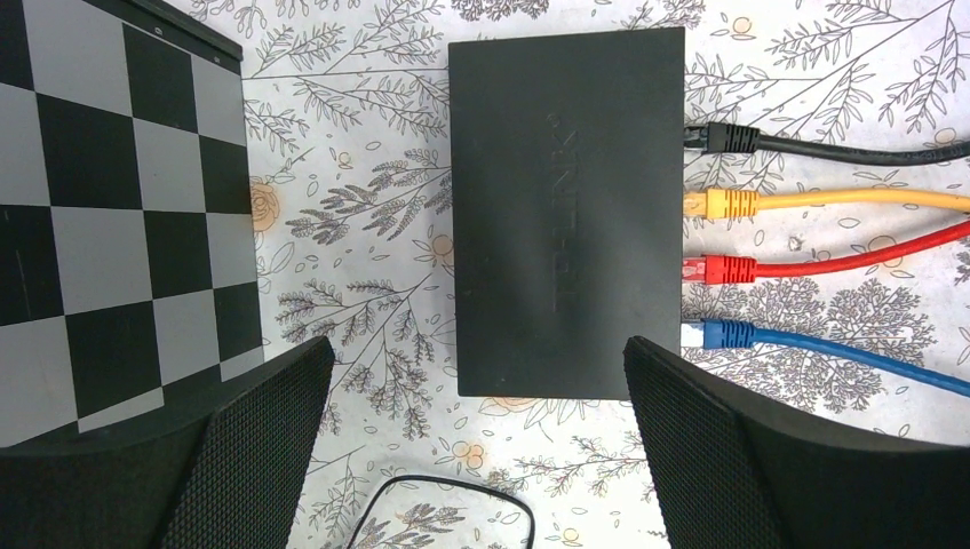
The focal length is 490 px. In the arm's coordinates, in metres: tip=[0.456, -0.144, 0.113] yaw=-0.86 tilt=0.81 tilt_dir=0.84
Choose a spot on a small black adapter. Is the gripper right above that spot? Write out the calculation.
Small black adapter: at (567, 102)
Spot straight below the gripper: (504, 310)
Gap right in the picture ~ 0.026 m
Gap up in the picture ~ 0.090 m
Picture right, in the arm's axes = (cos(yaw), sin(yaw)) = (cos(-0.86), sin(-0.86)) = (0.652, -0.758)
Picture up, in the arm's axes = (-sin(yaw), cos(yaw)) = (0.758, 0.652)
Move = gap right * picture right + gap up * picture up = 0.026 * (0.652, -0.758) + 0.090 * (0.758, 0.652) = (0.085, 0.039) m
Goal = tip + move = (0.456, -0.144) + (0.085, 0.039) = (0.541, -0.105) m
Distance to move = sqrt(0.085**2 + 0.039**2) = 0.094 m
Lined up (within 0.02 m)? 0.094 >= 0.02, so no
